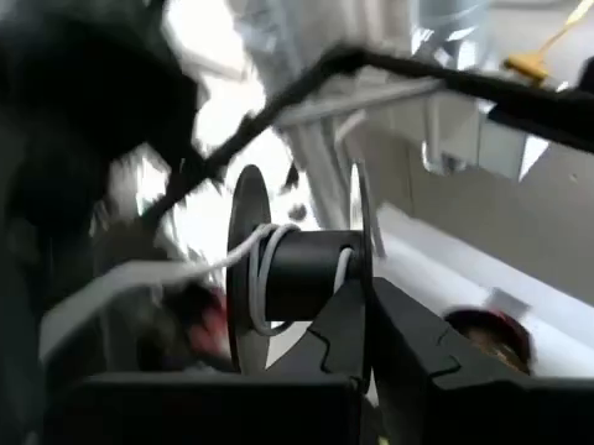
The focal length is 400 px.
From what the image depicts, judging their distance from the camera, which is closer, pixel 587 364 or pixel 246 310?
pixel 246 310

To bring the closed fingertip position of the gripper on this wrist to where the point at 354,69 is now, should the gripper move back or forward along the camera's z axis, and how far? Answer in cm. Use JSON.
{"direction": "forward", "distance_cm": 64.5}

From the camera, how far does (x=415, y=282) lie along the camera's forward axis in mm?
3673

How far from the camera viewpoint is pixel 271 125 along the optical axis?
2.328ft

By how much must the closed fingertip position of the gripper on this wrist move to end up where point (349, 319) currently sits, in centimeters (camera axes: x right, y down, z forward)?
(-0.7, -0.1, -3.2)

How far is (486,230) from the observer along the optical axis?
3347 millimetres

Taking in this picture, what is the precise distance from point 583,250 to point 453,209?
1.057 meters

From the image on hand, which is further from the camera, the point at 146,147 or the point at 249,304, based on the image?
the point at 146,147

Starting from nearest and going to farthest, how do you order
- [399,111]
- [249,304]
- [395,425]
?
1. [395,425]
2. [249,304]
3. [399,111]

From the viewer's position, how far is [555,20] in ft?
5.851

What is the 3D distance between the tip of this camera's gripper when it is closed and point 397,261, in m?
3.871

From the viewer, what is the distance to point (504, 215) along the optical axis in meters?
3.064

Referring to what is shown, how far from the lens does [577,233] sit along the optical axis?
2661mm

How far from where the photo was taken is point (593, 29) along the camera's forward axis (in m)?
1.688

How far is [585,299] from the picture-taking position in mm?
3026

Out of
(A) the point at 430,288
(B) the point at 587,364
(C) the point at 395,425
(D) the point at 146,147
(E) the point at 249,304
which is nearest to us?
(C) the point at 395,425

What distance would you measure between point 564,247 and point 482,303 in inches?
32.93

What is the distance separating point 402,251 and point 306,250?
12.801ft

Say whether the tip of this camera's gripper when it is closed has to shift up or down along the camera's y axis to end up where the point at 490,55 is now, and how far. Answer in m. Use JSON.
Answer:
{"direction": "up", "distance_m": 0.804}

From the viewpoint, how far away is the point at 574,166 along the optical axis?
2.306 meters

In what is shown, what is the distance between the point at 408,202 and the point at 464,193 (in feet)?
2.415

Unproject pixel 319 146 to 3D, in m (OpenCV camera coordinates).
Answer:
(0.210, -0.682, 3.605)

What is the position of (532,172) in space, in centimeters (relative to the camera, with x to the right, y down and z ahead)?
(158.0, -33.6, 258.0)

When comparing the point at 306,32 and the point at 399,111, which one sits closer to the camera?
the point at 399,111

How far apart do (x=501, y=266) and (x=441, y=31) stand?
2.544 m

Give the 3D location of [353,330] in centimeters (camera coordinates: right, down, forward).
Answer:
(1.0, 2.0, 7.2)

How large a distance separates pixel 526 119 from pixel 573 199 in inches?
95.77
